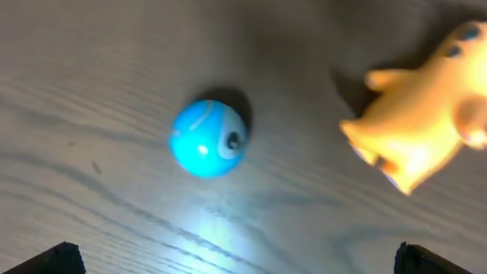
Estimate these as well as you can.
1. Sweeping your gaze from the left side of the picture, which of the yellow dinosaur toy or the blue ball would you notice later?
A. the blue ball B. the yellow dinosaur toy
B
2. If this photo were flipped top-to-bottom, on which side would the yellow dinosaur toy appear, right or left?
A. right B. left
A
